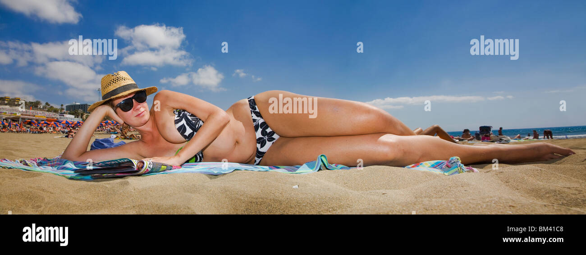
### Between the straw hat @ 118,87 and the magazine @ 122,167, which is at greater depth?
The straw hat

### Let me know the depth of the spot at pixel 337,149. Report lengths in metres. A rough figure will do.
1.00 m

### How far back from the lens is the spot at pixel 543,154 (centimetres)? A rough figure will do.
103 cm

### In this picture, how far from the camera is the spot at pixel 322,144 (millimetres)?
1030 mm

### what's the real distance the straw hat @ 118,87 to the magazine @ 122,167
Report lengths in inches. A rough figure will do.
14 in

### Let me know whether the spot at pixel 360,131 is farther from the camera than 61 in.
Nope

